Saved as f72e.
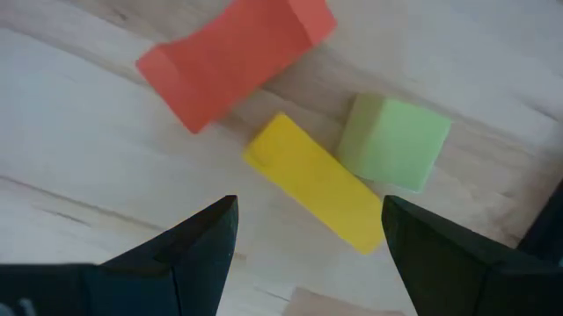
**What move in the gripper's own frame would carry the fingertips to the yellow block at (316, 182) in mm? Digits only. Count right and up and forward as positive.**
[+2, +7, +8]

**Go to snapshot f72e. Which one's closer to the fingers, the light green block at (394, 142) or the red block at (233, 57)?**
light green block

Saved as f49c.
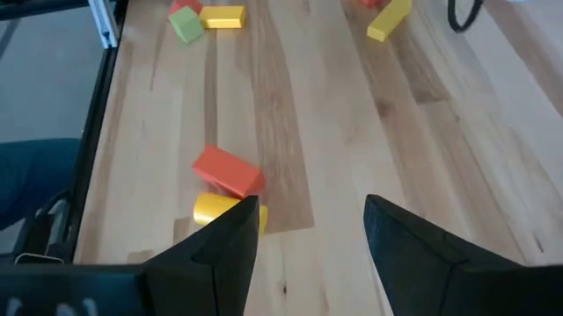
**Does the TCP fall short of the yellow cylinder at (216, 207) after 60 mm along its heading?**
yes

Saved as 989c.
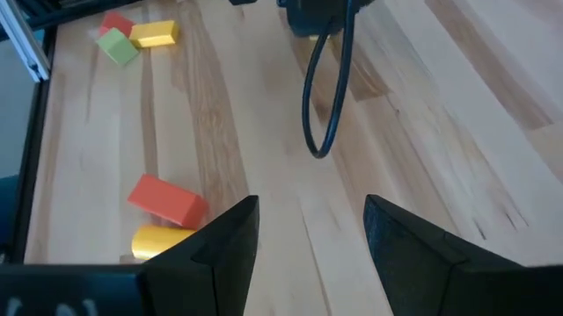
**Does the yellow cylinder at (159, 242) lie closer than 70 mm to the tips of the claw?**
no

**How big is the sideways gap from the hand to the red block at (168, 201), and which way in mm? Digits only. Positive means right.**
-115

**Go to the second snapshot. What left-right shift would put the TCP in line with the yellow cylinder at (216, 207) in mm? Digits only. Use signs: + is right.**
-73

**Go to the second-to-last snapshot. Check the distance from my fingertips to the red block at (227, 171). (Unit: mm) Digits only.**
167

